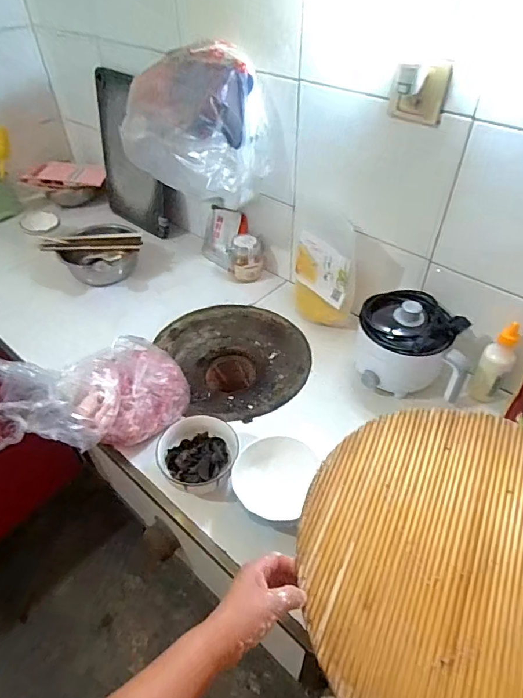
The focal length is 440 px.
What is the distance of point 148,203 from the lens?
1248mm

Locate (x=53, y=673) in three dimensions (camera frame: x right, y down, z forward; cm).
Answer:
(-55.8, 86.9, 118.0)

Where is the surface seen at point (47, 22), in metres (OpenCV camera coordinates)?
(-0.585, -0.891, 1.203)

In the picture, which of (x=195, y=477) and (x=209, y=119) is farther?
(x=209, y=119)

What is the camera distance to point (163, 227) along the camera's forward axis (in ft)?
4.107

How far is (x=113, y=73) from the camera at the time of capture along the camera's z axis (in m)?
1.158

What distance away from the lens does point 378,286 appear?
907 millimetres

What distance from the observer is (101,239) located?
1156mm

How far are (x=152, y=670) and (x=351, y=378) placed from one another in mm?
613

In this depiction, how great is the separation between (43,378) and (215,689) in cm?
95.7

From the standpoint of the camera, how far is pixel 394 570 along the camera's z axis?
0.496m

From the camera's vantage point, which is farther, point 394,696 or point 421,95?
point 421,95

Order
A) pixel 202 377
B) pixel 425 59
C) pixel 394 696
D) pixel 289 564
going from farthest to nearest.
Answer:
pixel 202 377, pixel 425 59, pixel 289 564, pixel 394 696

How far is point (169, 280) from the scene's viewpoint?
1.156 meters

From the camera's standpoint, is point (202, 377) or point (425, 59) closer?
point (425, 59)

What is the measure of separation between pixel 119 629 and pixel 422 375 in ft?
3.623

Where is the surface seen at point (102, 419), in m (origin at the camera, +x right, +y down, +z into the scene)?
(-0.259, 0.115, 0.720)

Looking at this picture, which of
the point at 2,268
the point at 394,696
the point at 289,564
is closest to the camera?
the point at 394,696

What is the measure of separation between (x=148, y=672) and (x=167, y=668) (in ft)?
0.052

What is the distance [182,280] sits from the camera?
3.799ft

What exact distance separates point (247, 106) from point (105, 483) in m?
1.179

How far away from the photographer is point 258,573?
0.467 meters

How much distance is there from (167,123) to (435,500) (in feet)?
2.620
